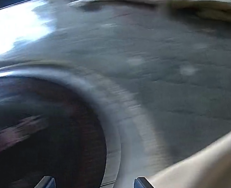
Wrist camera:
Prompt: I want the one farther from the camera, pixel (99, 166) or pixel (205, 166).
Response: Pixel (99, 166)

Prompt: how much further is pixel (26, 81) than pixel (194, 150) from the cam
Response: Approximately 0.068 m

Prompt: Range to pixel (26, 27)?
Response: Approximately 0.419 m

